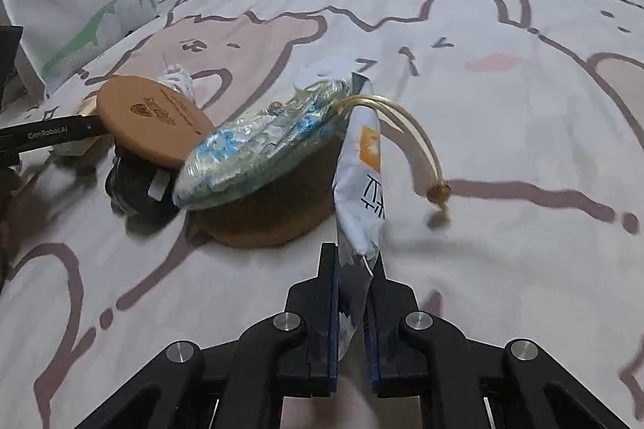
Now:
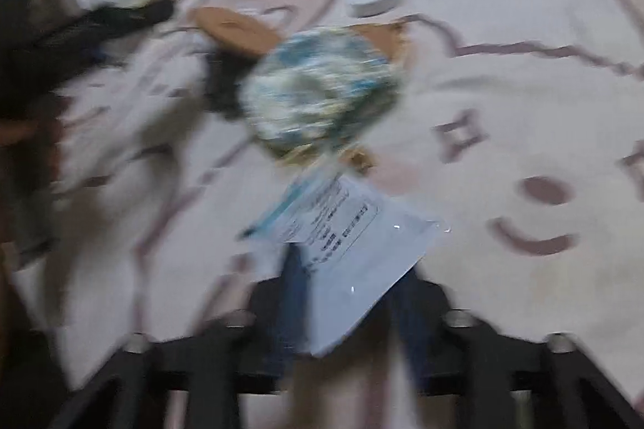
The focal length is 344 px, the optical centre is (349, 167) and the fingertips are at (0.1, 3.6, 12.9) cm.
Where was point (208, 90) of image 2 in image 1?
[114, 200]
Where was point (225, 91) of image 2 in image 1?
[134, 204]
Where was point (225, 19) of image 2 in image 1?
[137, 98]
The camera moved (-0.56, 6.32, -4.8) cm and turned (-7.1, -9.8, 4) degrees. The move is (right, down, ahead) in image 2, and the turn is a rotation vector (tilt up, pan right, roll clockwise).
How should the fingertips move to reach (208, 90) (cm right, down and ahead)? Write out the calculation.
Same point in image 1: (114, 200)
Lens distortion: too large to triangulate
Depth ≈ 27.3 cm
Right of the camera ≈ -12.1 cm
Down from the camera ≈ -6.6 cm
Offset = (right, down, depth) - fingertips = (-12.1, -6.6, 27.3) - (0.1, 3.6, 12.9) = (-12.2, -10.2, 14.4) cm
Would closing now pinch that exact spot? no
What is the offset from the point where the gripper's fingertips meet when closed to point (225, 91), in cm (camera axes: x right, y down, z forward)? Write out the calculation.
Same point in image 1: (134, 204)
Lens distortion: too large to triangulate
Depth ≈ 24.5 cm
Right of the camera ≈ -9.4 cm
Down from the camera ≈ -5.7 cm
Offset = (right, down, depth) - fingertips = (-9.4, -5.7, 24.5) - (0.1, 3.6, 12.9) = (-9.5, -9.3, 11.6) cm
Would closing now pinch that exact spot? no
